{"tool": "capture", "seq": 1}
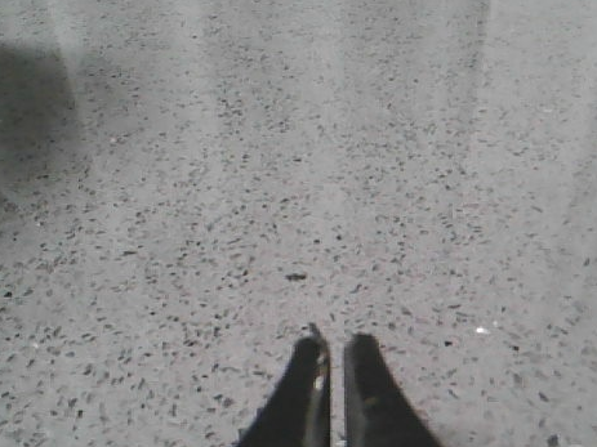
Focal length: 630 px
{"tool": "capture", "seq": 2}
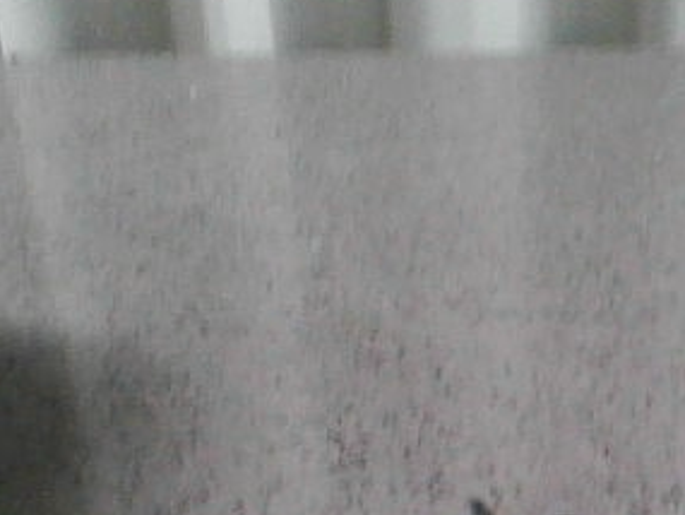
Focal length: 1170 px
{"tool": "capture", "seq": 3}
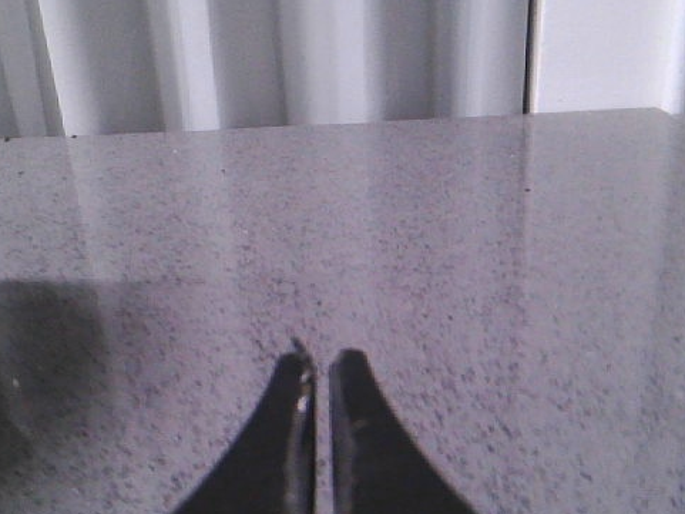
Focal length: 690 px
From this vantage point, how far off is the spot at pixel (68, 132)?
Approximately 26.0 inches.
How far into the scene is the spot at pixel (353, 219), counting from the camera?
It's roughly 17.3 inches from the lens.
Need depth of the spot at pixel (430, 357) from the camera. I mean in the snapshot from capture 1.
About 6.5 inches.
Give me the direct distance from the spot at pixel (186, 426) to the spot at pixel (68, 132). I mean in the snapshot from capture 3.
It comes to 19.1 inches.
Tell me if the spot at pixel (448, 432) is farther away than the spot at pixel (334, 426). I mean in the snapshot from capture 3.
yep
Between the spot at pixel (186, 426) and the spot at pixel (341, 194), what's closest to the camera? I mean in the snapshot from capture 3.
Looks like the spot at pixel (186, 426).
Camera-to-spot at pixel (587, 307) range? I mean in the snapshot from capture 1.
Estimated at 7.0 inches.
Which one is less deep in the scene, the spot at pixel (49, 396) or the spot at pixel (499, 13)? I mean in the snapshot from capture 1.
The closer one is the spot at pixel (49, 396).
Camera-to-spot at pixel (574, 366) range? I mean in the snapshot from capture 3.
Approximately 11.5 inches.
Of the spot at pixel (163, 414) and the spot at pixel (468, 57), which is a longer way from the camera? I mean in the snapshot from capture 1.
It's the spot at pixel (468, 57).
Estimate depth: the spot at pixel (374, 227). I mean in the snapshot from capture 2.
Somewhere near 17.9 inches.
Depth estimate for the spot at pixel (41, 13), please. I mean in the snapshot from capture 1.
Somewhere near 14.8 inches.
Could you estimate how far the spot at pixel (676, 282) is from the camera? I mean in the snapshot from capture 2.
The spot at pixel (676, 282) sits about 15.6 inches away.
